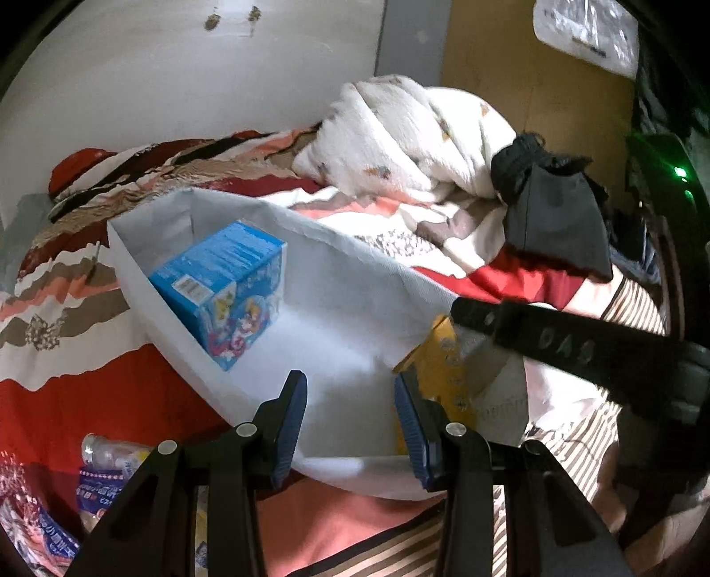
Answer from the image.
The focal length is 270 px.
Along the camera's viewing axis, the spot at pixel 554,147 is 49.9 cm out.
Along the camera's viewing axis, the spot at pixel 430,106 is 38.8 cm out.
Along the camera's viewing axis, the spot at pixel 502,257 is 39.3 cm out.
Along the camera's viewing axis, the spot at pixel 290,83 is 83.2 cm out.
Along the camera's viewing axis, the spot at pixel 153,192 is 38.5 cm out.
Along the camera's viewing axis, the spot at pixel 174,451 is 6.2 cm out.
